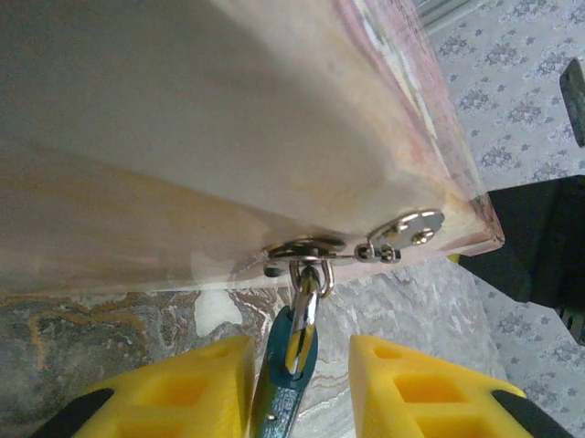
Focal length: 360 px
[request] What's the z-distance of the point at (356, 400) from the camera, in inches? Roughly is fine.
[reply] 3 in
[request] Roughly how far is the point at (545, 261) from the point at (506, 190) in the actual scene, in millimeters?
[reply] 38 mm
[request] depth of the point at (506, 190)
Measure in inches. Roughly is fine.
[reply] 7 in
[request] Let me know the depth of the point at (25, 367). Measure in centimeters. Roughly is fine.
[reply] 7 cm
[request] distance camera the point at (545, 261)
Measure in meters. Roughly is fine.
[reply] 0.17 m
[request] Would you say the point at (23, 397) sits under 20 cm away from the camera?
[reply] Yes
